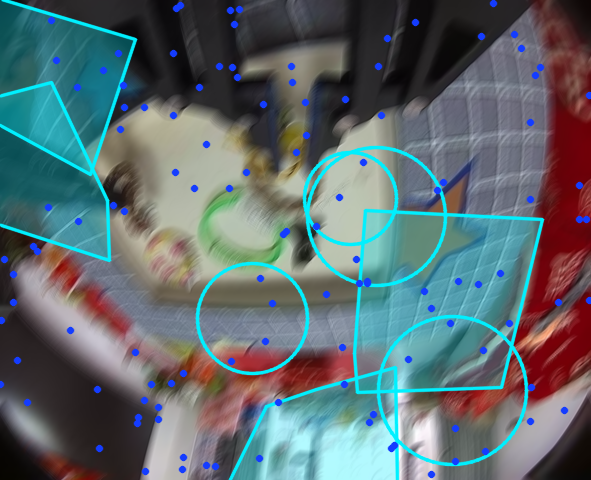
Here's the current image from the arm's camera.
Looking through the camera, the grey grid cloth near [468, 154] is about 0.140 metres away.
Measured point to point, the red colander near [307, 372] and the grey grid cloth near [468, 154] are 0.638 metres apart.
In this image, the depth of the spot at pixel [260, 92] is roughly 0.064 metres.
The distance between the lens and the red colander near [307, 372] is 0.555 metres.
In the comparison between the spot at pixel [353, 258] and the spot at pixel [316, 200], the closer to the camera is the spot at pixel [316, 200].
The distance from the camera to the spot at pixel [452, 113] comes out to 0.124 metres.
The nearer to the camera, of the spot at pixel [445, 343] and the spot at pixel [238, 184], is the spot at pixel [238, 184].
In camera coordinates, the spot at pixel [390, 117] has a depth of 0.114 metres.
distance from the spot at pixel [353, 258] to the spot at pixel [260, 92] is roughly 0.180 metres
